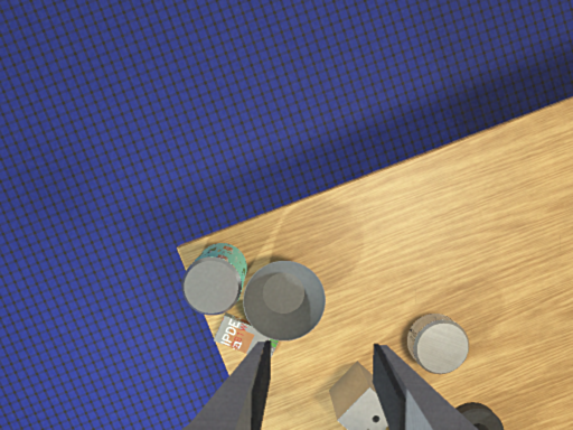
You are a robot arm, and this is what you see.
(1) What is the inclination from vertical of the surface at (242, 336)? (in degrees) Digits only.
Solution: 90
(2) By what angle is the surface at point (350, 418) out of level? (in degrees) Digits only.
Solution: 1
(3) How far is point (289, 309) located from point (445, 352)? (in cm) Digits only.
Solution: 24.1
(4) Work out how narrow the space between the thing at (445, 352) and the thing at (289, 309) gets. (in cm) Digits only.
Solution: 14.7
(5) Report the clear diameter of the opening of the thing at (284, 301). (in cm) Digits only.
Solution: 11.5
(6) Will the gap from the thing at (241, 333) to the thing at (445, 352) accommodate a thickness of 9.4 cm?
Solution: yes
